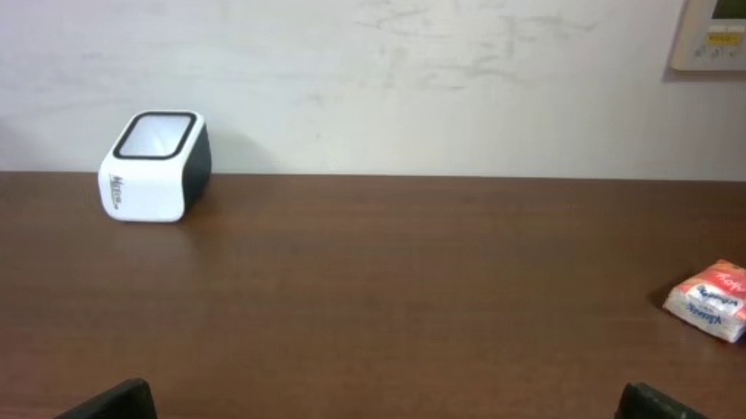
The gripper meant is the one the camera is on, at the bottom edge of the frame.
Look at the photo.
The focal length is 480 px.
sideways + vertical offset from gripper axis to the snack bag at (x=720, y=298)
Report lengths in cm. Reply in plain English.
Go 25.7 centimeters to the right and 12.5 centimeters down.
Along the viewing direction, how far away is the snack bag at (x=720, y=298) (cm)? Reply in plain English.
Its depth is about 36.1 centimeters.
